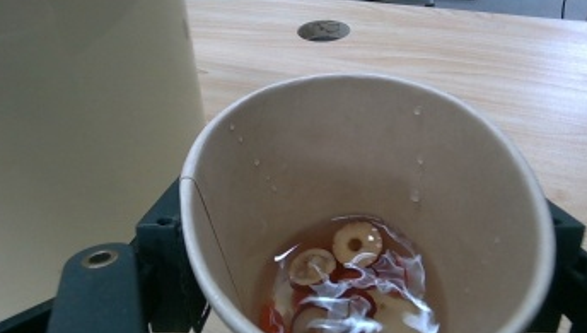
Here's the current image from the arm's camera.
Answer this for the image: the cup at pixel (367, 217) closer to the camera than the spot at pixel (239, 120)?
No.
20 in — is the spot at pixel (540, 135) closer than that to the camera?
Yes.
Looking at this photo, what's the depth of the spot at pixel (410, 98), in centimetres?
9.7
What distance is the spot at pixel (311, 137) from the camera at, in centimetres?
11.3
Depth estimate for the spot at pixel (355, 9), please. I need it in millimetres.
382
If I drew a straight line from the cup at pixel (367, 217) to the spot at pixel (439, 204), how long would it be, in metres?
0.035
